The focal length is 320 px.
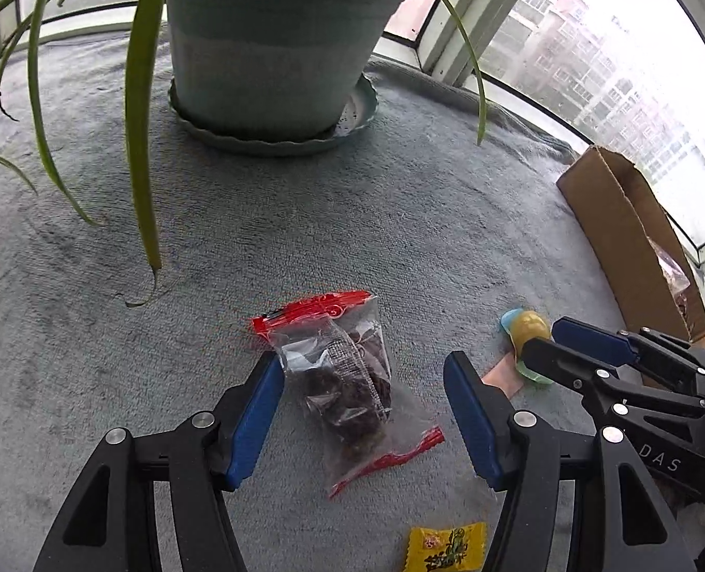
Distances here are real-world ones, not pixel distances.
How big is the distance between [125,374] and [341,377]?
94 millimetres

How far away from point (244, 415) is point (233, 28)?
0.487ft

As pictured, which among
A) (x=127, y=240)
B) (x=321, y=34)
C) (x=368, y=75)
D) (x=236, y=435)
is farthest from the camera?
(x=368, y=75)

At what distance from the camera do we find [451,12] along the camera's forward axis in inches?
4.95

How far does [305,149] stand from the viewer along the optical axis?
0.17 meters

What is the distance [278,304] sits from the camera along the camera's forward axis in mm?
141

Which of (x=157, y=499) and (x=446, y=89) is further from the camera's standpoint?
(x=446, y=89)

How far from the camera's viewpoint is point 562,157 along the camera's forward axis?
30.6cm

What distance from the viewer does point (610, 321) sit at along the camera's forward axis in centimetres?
21.3

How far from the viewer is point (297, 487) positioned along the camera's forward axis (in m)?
0.11

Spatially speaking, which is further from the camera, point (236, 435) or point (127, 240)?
point (127, 240)

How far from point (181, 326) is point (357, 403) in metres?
0.08

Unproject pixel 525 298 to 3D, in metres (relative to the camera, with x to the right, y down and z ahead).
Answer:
(0.114, 0.009, 0.188)

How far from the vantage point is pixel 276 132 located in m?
0.16

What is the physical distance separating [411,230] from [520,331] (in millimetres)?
87

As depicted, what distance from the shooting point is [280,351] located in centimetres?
12.2

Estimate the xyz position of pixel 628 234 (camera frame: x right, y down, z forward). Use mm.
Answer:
(246, -44, 202)

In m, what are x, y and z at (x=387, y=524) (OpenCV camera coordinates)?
(0.014, 0.105, 0.111)

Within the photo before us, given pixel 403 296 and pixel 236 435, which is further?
pixel 403 296

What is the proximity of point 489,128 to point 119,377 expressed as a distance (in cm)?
35.2

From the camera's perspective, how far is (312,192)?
0.568ft

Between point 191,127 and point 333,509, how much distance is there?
0.21 meters

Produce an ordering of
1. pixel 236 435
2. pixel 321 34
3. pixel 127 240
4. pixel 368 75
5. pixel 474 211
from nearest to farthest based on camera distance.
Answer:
pixel 236 435 < pixel 321 34 < pixel 127 240 < pixel 474 211 < pixel 368 75
